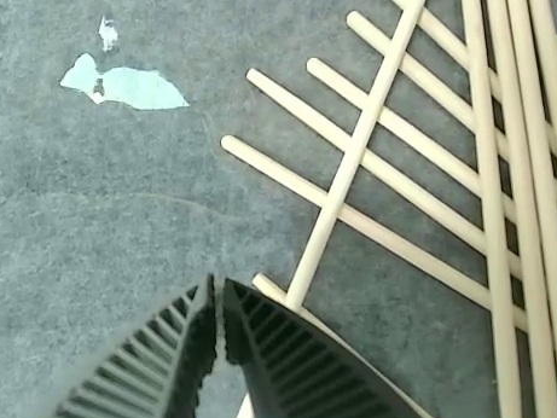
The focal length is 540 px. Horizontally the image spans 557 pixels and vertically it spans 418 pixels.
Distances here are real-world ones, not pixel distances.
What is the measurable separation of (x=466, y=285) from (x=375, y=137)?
56 millimetres

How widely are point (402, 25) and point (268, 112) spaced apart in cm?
5.5

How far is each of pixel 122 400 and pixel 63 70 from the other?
0.16m

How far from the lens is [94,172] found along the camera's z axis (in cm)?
20.1

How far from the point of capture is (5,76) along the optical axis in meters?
0.22

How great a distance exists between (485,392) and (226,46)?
145 millimetres

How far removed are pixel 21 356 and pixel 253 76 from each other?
0.13 metres

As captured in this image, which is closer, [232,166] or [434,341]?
[434,341]

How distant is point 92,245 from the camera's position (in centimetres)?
19.5

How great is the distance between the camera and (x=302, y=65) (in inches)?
7.68

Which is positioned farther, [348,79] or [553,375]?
[348,79]

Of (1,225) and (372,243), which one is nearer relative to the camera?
(372,243)

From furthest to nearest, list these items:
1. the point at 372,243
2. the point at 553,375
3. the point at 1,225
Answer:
the point at 1,225, the point at 372,243, the point at 553,375

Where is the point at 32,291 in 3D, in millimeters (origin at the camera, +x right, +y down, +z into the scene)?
(-89, 30, 196)

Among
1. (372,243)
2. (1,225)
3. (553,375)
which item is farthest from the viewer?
(1,225)

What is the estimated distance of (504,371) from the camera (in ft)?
0.53

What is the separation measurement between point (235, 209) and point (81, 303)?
64 mm

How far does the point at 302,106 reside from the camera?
19.0 cm

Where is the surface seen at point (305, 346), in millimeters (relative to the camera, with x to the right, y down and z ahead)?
(5, 26, 104)

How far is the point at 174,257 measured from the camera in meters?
0.19

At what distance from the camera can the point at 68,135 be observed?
8.10 inches

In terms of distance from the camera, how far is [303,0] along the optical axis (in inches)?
7.88

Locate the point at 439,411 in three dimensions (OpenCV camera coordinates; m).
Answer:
(0.048, 0.061, 0.167)
